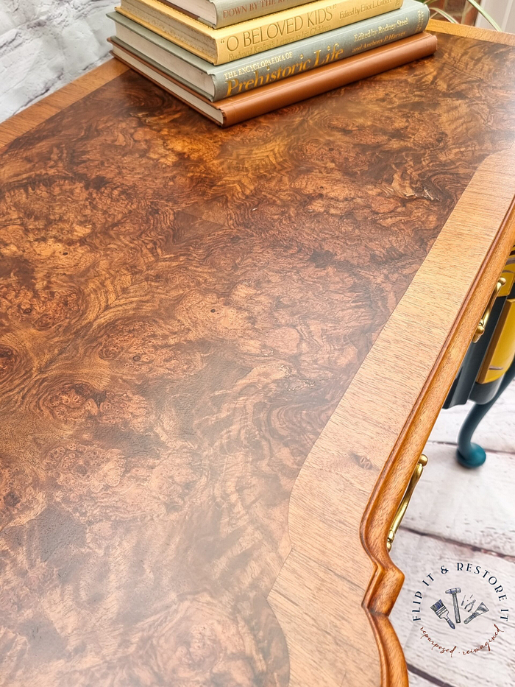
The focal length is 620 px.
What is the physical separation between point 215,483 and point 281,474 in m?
0.05

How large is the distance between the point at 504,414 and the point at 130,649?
1260 mm

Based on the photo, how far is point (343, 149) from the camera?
0.79 m

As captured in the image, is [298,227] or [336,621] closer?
[336,621]

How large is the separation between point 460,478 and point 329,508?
3.21ft

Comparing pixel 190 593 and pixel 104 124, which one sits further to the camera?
pixel 104 124

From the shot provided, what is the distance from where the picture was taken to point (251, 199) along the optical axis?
2.37 feet

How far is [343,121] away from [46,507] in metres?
0.63

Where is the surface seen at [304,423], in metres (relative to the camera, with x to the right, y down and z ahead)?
(0.04, 0.06, 0.50)

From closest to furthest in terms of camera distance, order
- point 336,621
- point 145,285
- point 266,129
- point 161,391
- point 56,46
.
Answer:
1. point 336,621
2. point 161,391
3. point 145,285
4. point 266,129
5. point 56,46

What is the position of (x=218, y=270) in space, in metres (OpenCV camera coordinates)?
(-0.04, -0.07, 0.63)

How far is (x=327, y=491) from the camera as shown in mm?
460

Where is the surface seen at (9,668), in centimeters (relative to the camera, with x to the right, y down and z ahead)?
(-15, 20, 38)

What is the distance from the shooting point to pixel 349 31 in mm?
868

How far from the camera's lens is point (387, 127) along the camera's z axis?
2.70 feet

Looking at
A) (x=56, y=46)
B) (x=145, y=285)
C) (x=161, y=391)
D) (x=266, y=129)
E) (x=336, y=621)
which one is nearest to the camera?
(x=336, y=621)

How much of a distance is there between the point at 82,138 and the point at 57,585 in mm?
603

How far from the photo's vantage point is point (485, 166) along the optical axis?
754mm

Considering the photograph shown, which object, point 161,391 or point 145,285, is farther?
point 145,285

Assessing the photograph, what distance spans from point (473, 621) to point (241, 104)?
0.96 m

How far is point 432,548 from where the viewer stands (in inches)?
48.6

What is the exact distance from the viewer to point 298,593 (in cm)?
41

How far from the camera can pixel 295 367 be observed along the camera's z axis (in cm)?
54
